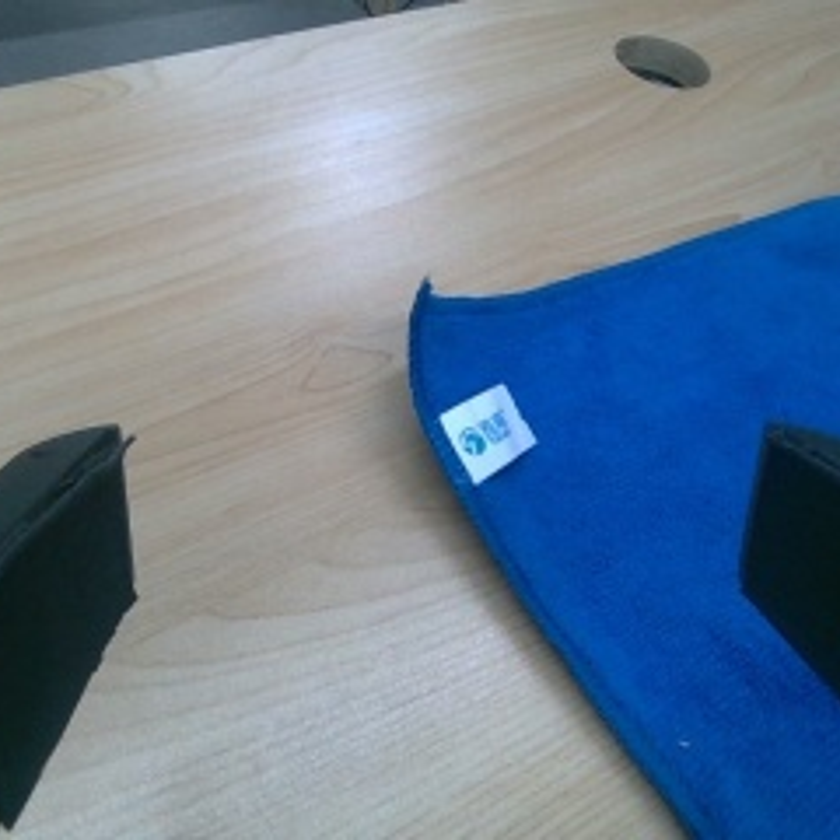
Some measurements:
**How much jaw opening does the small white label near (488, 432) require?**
1.9 cm

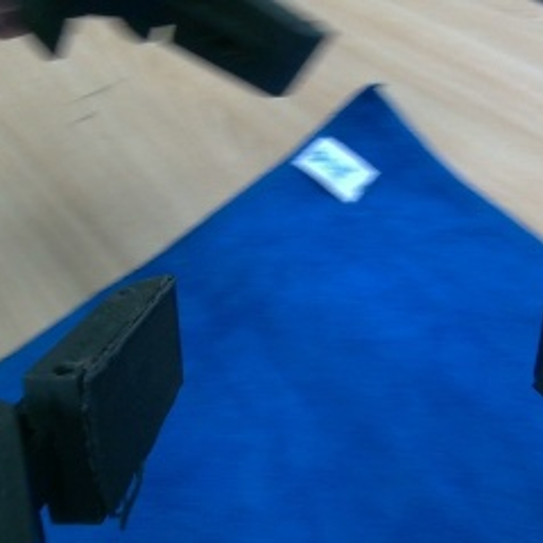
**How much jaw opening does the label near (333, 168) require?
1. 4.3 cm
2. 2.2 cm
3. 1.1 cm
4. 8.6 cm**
2

